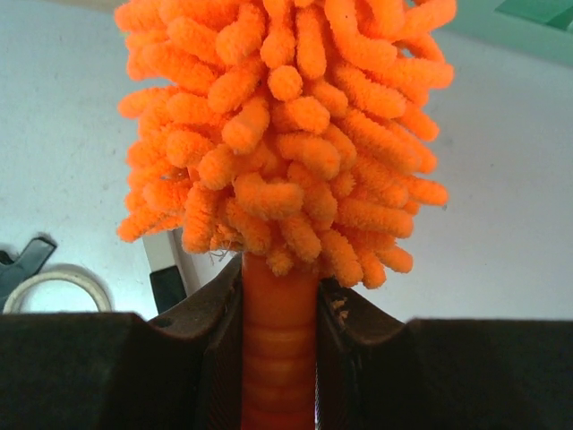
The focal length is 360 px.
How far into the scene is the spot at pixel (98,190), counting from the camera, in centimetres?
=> 34.9 cm
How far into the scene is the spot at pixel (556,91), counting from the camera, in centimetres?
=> 39.4 cm
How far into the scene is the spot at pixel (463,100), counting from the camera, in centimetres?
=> 38.3 cm
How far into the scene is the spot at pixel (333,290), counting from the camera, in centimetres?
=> 10.5 cm
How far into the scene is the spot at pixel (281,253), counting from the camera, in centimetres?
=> 9.6 cm
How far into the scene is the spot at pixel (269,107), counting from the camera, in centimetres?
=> 8.9 cm
